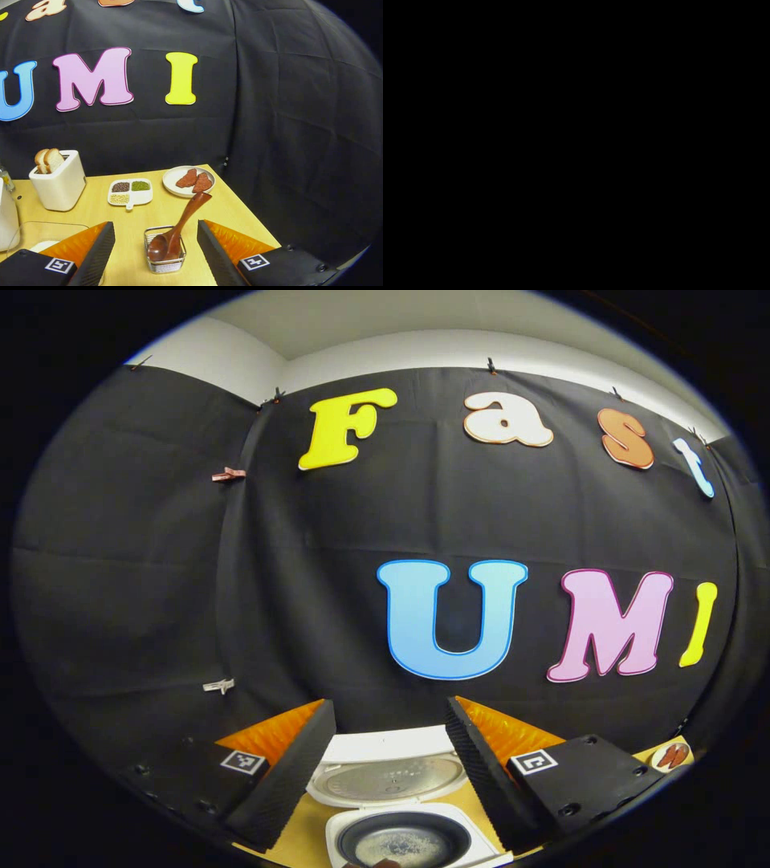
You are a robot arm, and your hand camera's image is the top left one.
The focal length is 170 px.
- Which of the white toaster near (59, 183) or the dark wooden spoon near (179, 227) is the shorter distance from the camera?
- The closer one is the dark wooden spoon.
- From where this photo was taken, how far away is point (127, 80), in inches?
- That's 26.3 inches.
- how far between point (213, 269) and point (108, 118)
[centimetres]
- My estimate is 75.3 centimetres.
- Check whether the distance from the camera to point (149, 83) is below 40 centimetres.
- No
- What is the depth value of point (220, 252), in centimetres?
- Around 8.4 centimetres.
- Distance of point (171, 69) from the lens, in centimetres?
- Around 75.1 centimetres.
